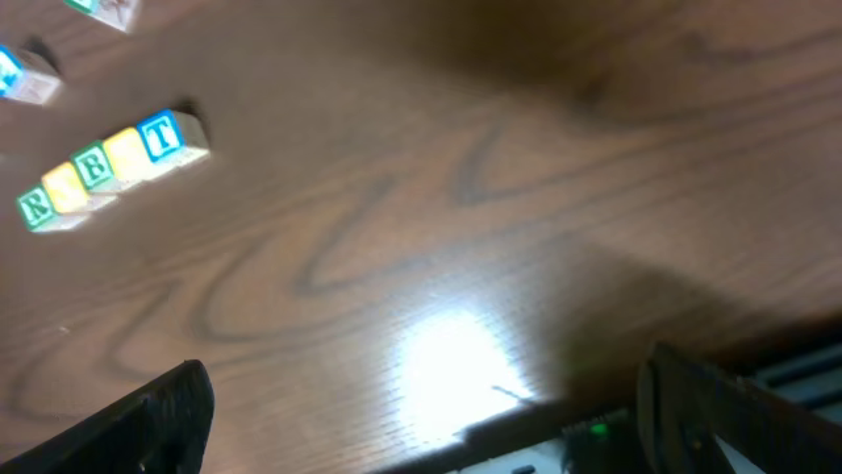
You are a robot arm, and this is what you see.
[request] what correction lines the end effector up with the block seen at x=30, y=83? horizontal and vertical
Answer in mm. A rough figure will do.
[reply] 299 millimetres to the left and 42 millimetres up
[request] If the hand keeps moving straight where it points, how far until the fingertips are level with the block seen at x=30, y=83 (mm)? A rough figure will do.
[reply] 271 millimetres
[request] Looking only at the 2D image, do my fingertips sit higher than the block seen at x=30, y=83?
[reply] no
